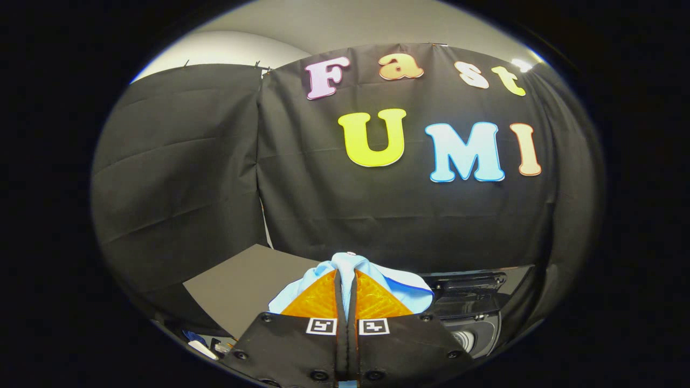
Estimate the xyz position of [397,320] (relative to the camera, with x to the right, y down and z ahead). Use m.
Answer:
(0.022, 0.063, 0.062)

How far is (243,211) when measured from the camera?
795 mm

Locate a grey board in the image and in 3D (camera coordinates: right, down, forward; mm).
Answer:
[242, 285], at (-232, 211, 291)

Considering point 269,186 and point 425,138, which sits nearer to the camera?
point 425,138

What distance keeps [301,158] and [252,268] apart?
0.658 meters

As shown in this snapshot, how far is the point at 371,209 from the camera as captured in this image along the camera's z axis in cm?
85.9

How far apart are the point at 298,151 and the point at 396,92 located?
1.969 feet

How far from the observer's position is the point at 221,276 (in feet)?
1.001

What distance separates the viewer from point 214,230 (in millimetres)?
664

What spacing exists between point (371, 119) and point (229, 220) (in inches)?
35.30

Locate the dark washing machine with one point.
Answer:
(474, 307)

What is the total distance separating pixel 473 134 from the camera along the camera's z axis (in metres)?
0.587

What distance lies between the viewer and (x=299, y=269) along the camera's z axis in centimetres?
37.6

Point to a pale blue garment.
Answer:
(350, 267)

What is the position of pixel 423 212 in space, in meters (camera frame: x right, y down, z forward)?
(0.348, 0.057, 0.770)

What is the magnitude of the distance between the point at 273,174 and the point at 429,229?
85.3 cm

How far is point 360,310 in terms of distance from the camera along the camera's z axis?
3.04 inches

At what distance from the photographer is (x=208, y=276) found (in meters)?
0.292

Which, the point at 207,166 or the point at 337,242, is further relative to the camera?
the point at 337,242
